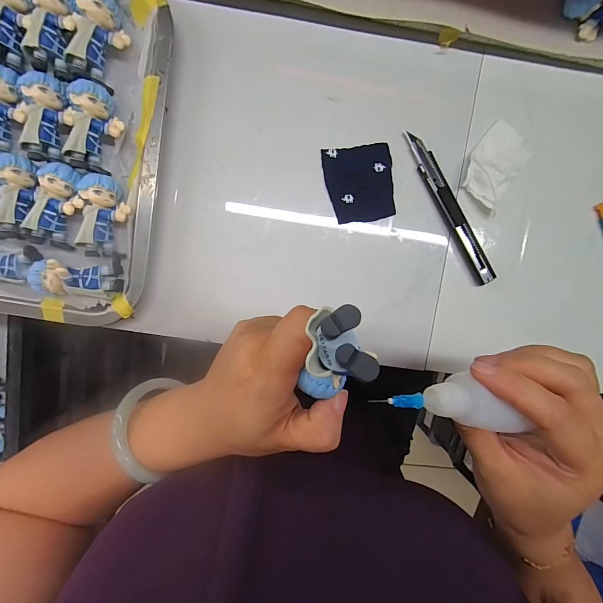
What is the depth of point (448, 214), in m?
0.261
